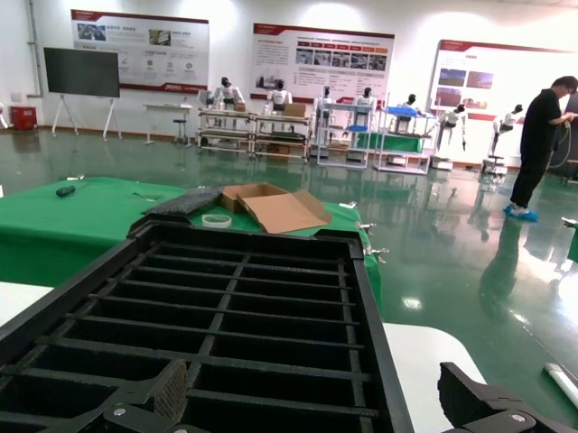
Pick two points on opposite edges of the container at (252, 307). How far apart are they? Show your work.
Actual size ≈ 33.2 cm
Opposite edges: (7, 323), (381, 323)
Size in pixels = 381 - 7 = 374 px
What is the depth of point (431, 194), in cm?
518.5
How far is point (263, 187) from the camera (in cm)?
141.3
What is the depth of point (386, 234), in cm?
349.3
